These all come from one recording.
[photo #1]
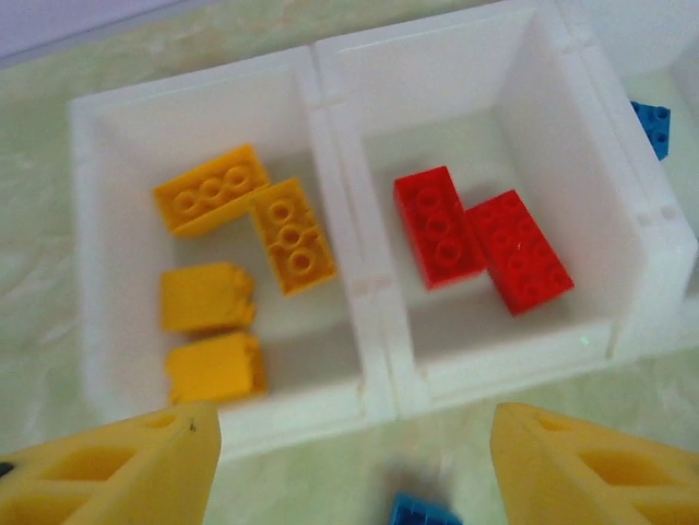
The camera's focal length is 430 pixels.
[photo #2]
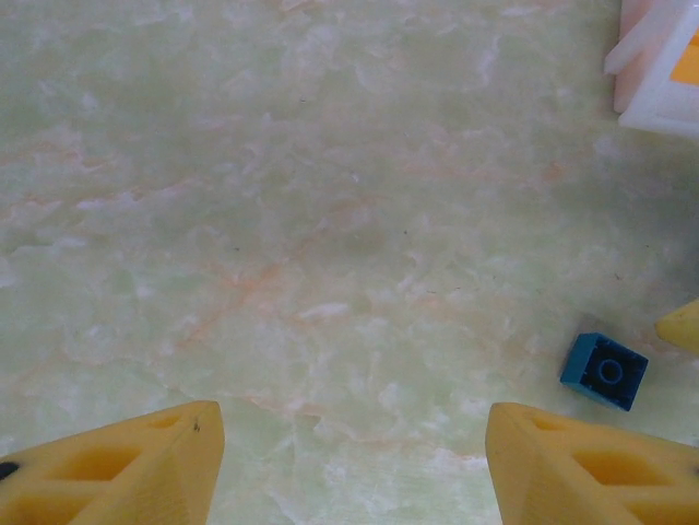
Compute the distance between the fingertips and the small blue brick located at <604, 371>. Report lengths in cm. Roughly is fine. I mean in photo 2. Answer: 21 cm
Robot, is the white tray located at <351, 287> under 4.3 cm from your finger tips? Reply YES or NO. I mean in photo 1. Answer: NO
